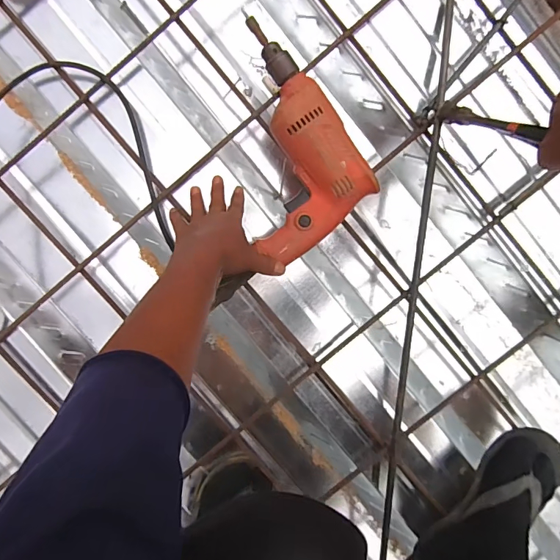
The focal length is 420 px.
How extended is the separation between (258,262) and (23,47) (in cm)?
40.8

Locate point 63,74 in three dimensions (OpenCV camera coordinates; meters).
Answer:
(-0.267, -0.254, 0.477)

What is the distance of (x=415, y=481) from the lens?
0.661 m

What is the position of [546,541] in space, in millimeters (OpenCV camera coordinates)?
(402, 395, 722)

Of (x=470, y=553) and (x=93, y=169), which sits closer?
(x=93, y=169)

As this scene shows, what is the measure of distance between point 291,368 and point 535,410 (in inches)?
15.83

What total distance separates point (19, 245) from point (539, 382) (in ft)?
2.707

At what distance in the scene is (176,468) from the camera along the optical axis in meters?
0.265

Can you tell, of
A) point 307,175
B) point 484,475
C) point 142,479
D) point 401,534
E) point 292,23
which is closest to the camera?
point 142,479

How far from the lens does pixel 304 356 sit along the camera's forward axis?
59.2 centimetres

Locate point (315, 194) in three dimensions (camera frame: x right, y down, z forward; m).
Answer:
(0.041, -0.103, 0.498)

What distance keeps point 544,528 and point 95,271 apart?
803mm

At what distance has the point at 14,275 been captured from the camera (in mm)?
604

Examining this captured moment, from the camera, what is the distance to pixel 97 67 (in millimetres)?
496

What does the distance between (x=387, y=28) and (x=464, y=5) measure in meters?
0.127

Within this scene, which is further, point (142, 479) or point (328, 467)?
point (328, 467)

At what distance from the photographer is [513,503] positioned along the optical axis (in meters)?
0.606

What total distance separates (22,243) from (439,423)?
0.690 metres

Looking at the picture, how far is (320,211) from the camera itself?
1.641 feet

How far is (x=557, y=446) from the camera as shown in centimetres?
62.5

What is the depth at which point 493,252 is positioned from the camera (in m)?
0.620

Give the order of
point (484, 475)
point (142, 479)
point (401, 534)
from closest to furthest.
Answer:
point (142, 479) → point (484, 475) → point (401, 534)

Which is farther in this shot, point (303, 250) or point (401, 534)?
point (401, 534)
